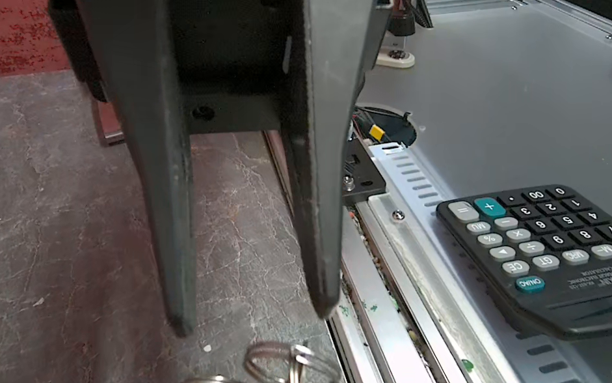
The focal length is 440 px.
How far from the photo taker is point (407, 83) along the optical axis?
540 millimetres

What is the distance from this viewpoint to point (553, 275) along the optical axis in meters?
0.280

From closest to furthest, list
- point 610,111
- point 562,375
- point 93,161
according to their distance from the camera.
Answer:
point 562,375, point 93,161, point 610,111

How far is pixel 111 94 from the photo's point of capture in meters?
0.096

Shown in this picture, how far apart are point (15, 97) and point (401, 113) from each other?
454 millimetres

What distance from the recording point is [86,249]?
0.334 meters

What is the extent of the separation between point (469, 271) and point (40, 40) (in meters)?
0.625

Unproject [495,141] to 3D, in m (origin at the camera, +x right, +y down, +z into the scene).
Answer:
(0.188, -0.047, 0.444)

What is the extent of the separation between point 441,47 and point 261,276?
1.492 ft

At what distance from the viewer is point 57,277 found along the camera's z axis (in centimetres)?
31.4

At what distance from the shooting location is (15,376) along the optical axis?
0.847 ft

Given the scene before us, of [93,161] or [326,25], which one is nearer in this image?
[326,25]

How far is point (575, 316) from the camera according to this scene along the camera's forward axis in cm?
24.9

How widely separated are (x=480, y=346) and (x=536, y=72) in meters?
0.416

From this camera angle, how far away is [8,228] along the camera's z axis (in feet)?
1.151

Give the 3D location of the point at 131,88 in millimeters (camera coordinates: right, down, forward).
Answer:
(-39, -21, 96)

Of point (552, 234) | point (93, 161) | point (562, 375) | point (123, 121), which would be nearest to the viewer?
point (123, 121)

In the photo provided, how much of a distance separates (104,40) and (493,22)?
731 mm

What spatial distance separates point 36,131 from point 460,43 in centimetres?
55.7

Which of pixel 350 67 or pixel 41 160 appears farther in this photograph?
pixel 41 160

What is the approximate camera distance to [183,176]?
98 millimetres

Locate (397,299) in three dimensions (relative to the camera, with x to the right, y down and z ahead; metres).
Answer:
(0.062, 0.069, 0.307)

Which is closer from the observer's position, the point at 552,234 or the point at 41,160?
the point at 552,234
